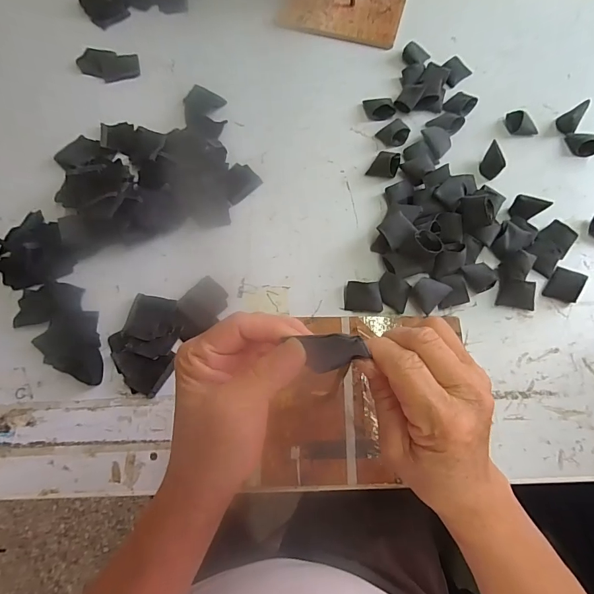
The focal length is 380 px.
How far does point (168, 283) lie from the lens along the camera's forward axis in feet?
1.571

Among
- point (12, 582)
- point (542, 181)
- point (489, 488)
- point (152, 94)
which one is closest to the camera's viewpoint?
point (489, 488)

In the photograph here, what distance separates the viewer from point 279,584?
361 millimetres

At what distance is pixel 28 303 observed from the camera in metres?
0.469

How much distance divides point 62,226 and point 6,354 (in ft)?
0.524

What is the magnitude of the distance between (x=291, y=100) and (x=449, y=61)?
0.250 meters

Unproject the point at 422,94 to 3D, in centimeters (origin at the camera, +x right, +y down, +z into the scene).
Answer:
(18.1, -28.9, 54.2)

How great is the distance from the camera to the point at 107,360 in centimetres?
44.2

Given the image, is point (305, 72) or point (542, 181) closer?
point (542, 181)

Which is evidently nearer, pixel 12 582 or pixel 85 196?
pixel 85 196

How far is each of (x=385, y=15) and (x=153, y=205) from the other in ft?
1.633

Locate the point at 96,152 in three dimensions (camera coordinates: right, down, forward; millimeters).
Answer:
(-273, -198, 535)

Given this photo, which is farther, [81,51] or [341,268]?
[81,51]

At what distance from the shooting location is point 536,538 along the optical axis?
0.762 feet

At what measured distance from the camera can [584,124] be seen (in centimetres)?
56.5

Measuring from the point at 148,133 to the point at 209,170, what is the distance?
118 mm

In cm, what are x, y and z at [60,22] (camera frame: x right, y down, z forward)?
(-38.5, -44.9, 64.4)

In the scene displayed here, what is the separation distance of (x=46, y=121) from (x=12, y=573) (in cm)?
119.0

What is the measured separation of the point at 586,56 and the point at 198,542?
2.830 feet

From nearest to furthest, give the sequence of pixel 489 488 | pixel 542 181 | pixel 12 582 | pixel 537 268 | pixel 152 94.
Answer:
pixel 489 488 → pixel 537 268 → pixel 542 181 → pixel 152 94 → pixel 12 582

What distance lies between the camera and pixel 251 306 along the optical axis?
464 millimetres

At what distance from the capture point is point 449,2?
2.119 feet

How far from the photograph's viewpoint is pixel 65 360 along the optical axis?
1.386ft
